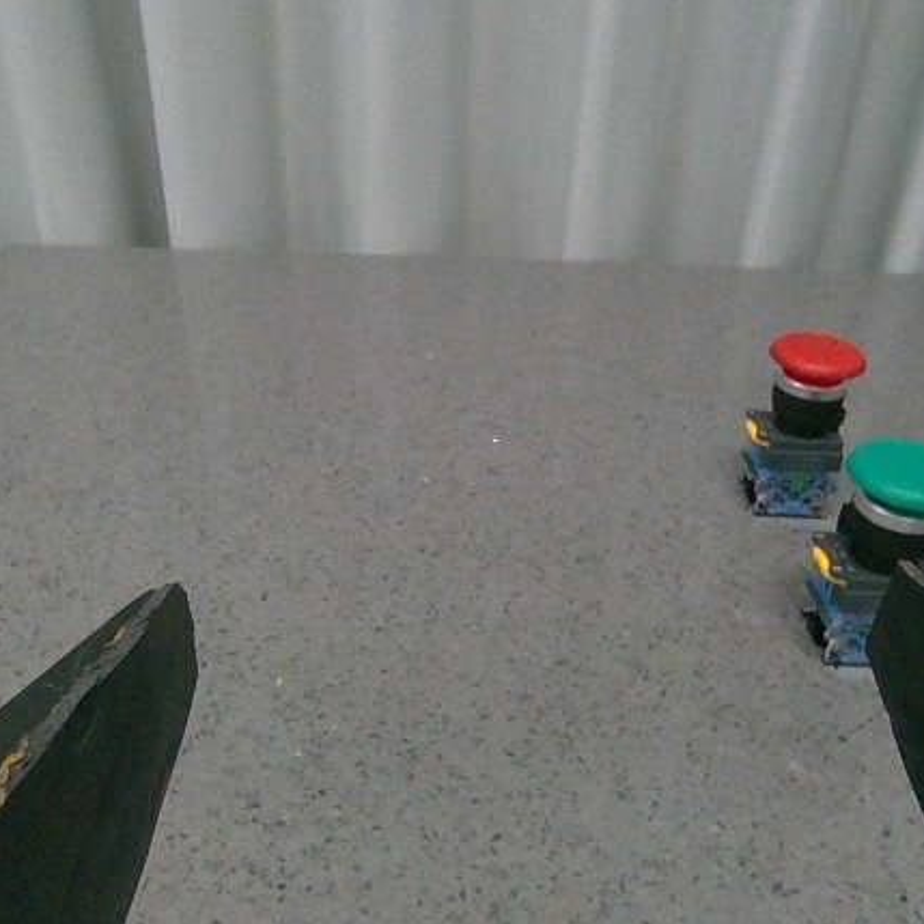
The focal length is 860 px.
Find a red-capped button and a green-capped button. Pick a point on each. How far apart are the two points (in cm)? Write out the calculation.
Red-capped button: at (817, 358), depth ≈ 34.9 cm
Green-capped button: at (907, 477), depth ≈ 27.1 cm
Gap across the image ≈ 4.4 cm
Depth gap = 34.9 - 27.1 = 7.8 cm
Total distance = √(gap across the image² + depth gap²) = √(4.4² + 7.8²) = 9.0 cm
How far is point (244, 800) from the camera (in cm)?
25.0
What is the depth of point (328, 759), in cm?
26.4
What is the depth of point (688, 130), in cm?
64.8
